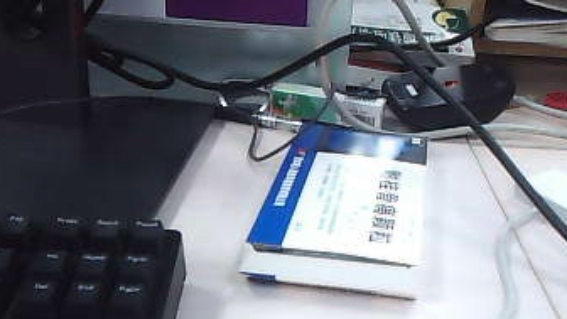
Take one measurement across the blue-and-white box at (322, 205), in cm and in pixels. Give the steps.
True size ≈ 9.7 cm
Endpoints: (265, 199), (424, 218)
Size in pixels = √((424 - 265)² + (218 - 199)²) = 160 px
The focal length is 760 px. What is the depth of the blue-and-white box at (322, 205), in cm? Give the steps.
Distance from the camera = focal length · true size / size in pixels = 760 · 9.7 / 160 = 46.1 cm
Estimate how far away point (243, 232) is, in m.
0.463
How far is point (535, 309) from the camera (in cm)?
41.1
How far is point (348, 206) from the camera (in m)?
0.464
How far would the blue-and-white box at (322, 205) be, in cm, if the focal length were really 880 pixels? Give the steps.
Distance from the camera = focal length · true size / size in pixels = 880 · 9.7 / 160 = 53.4 cm
